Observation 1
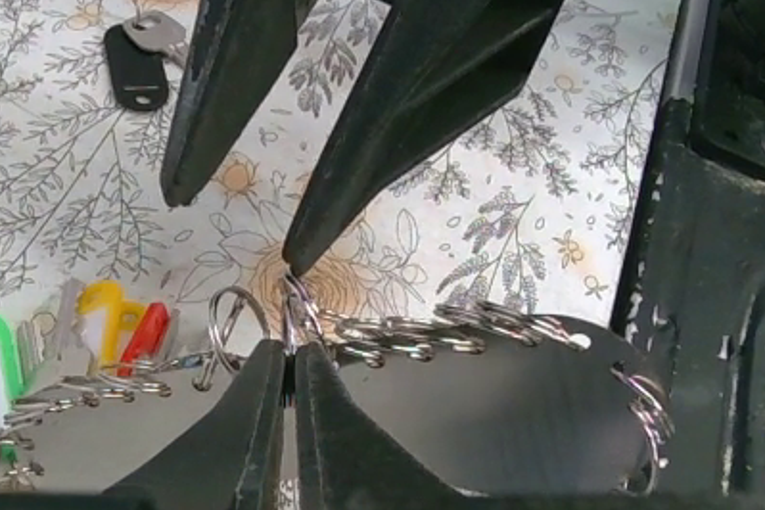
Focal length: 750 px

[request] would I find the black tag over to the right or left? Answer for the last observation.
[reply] Left
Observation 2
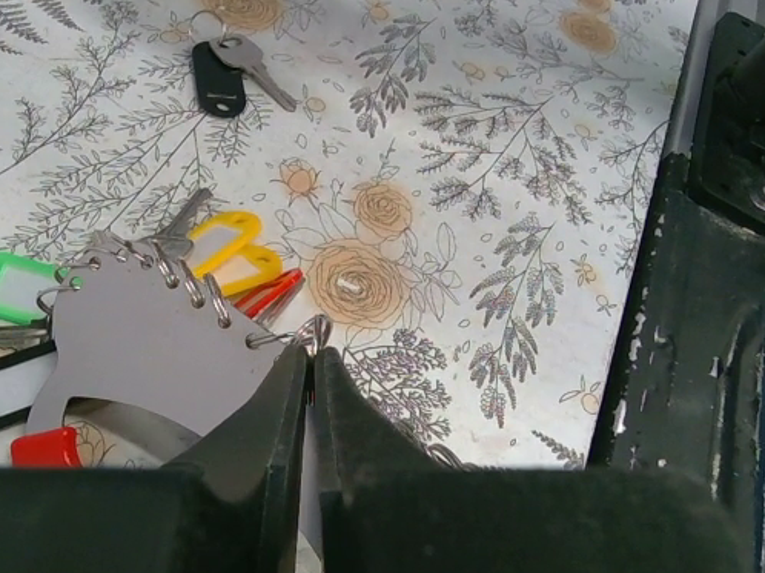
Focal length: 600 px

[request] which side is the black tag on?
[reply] Left
